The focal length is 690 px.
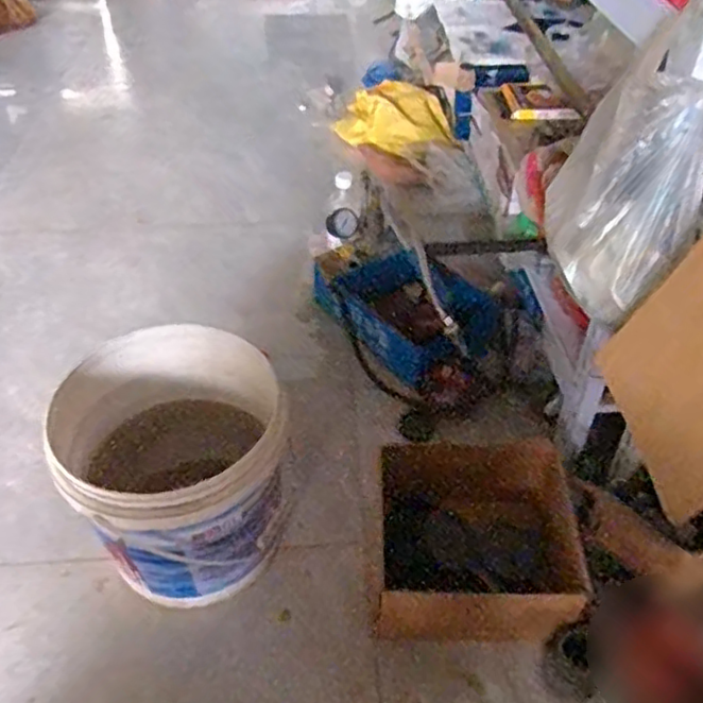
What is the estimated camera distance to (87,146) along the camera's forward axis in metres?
1.73

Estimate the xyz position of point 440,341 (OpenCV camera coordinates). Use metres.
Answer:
(0.142, -0.016, 1.104)

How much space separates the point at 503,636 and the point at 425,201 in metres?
1.00

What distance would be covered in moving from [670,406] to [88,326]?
980 mm

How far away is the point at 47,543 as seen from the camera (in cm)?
91.6

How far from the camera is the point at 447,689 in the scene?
31.19 inches

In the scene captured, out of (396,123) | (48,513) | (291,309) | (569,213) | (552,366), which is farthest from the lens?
(396,123)

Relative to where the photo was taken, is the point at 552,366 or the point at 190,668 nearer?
the point at 190,668

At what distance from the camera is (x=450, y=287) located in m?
1.13

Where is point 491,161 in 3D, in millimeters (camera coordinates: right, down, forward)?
(274, -372, 1352)

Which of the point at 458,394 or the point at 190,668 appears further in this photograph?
the point at 458,394

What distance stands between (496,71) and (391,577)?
41.68 inches

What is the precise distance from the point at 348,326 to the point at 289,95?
1050mm

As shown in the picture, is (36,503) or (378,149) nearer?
(36,503)

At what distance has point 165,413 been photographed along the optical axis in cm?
90.4

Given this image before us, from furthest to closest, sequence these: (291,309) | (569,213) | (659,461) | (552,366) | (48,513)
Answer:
(291,309), (552,366), (48,513), (569,213), (659,461)

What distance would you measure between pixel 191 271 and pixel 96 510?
2.414 feet

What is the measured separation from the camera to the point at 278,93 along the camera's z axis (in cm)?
198.5

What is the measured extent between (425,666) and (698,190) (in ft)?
1.98

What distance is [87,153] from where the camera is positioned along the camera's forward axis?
1701mm

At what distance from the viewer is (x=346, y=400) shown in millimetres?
1080

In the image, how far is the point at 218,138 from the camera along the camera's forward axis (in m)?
1.95

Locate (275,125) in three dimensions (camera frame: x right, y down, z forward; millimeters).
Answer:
(-206, -613, 1871)
